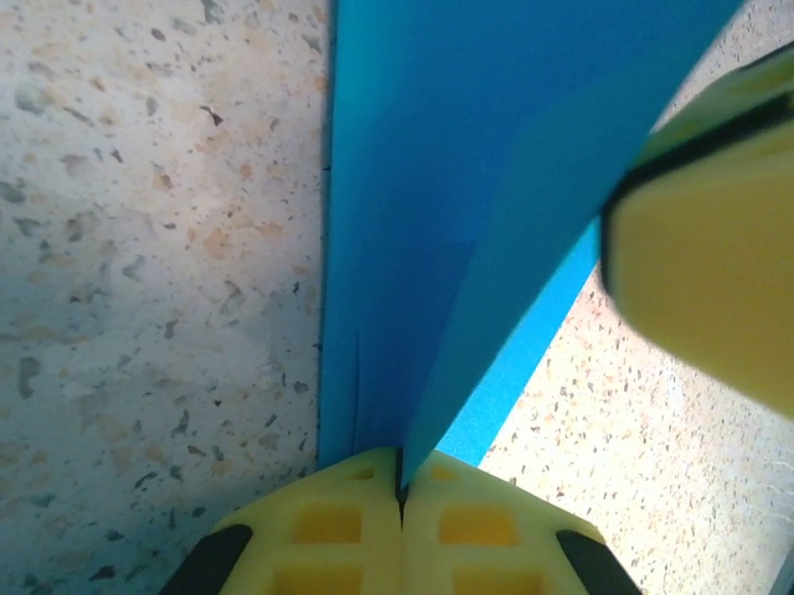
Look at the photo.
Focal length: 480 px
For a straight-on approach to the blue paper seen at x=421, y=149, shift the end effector 0.3cm right and 5.6cm up.
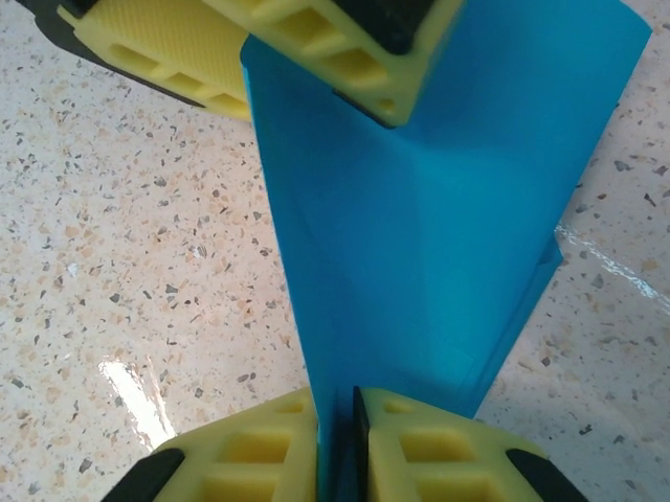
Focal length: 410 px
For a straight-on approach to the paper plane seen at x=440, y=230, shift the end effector 2.6cm right and 3.0cm up.
